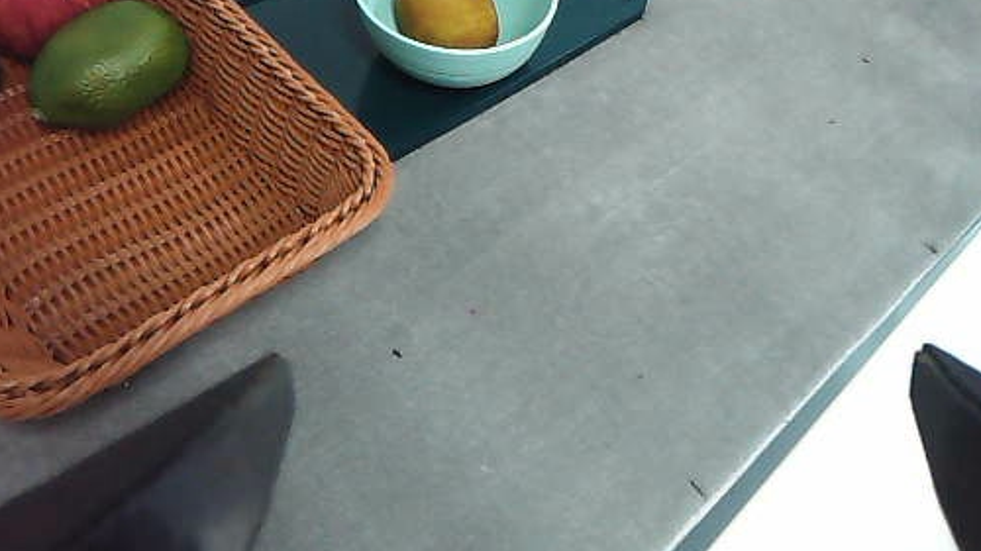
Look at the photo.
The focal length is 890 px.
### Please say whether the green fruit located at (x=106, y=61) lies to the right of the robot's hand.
no

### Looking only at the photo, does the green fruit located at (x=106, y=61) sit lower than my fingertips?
no

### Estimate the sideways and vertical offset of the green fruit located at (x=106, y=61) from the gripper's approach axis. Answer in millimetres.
left by 250 millimetres, down by 39 millimetres

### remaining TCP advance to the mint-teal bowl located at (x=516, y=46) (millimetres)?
406 millimetres

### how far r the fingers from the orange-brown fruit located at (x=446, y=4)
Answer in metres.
0.433 metres

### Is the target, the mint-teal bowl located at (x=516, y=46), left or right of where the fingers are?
left

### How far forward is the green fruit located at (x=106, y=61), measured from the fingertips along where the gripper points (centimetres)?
33.1 centimetres

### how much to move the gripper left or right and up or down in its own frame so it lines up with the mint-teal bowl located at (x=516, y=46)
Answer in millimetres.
left by 53 millimetres, down by 49 millimetres

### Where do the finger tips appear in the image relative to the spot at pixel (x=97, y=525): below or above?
above

